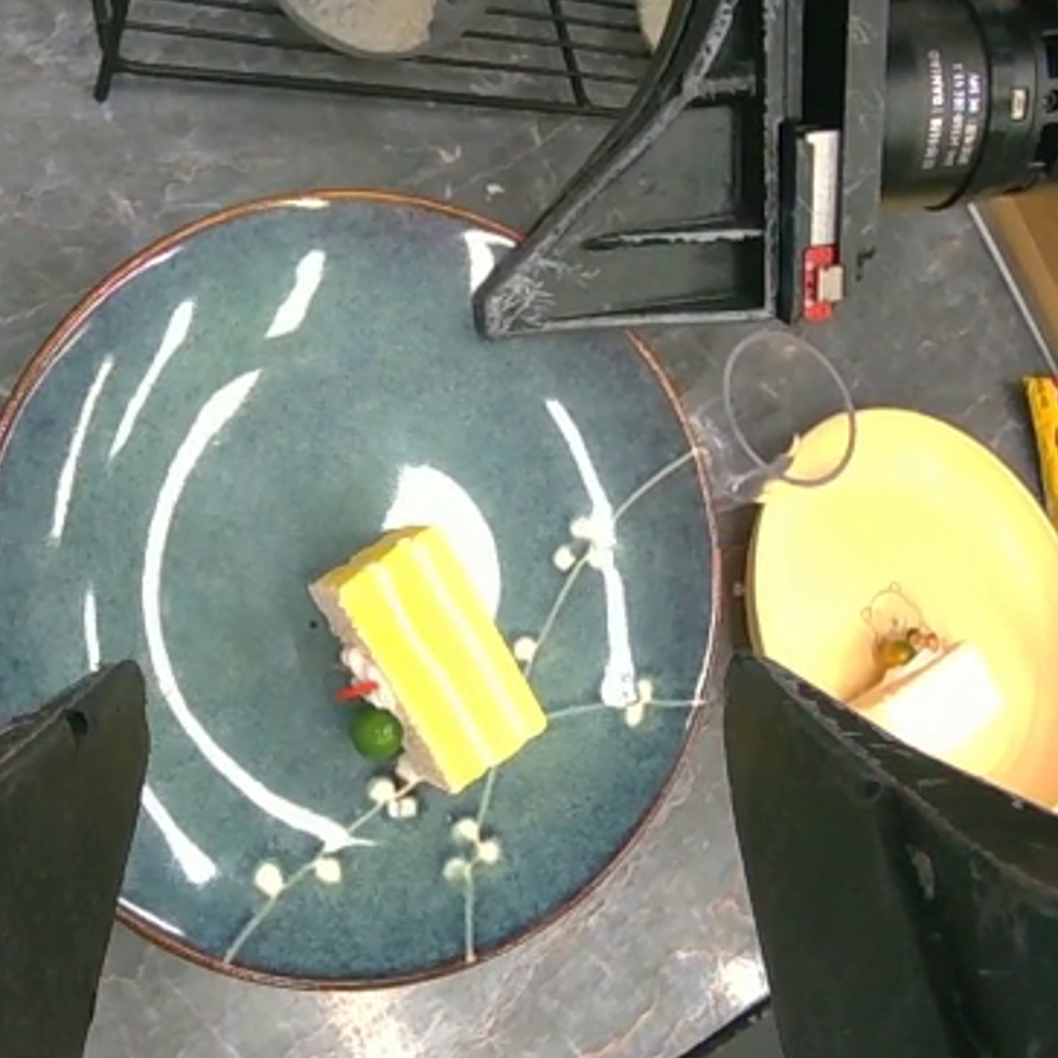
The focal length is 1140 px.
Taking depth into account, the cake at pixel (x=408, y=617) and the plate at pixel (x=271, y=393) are 70 millimetres apart.
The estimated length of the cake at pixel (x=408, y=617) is 65 millimetres.
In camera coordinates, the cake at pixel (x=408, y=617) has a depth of 293 millimetres.
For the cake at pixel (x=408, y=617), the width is 36 millimetres.
